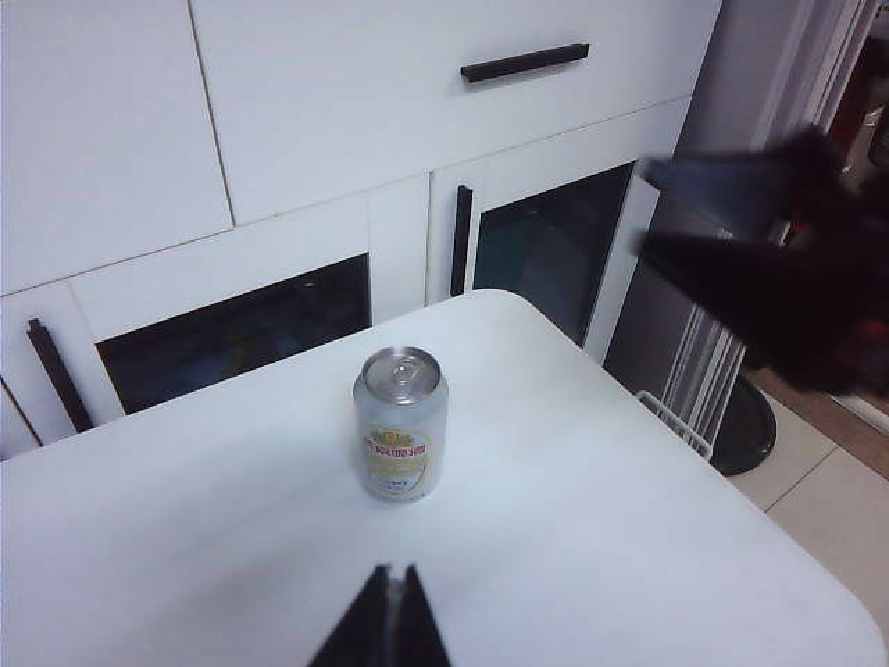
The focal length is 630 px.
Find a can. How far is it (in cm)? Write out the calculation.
Pixel: (399, 389)
Endpoints: (359, 423), (445, 423)
Size in the image = 445 - 359 = 86 px
Actual size ≈ 5.9 cm
Distance = focal length × actual size / size in the image = 630 × 5.9 / 86 = 43.2 cm
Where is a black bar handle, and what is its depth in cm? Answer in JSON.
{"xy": [575, 52], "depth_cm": 63.3}
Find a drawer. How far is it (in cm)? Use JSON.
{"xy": [338, 97], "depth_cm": 52.4}
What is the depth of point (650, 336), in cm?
109.3
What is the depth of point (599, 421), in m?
0.562
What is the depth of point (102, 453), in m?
0.505
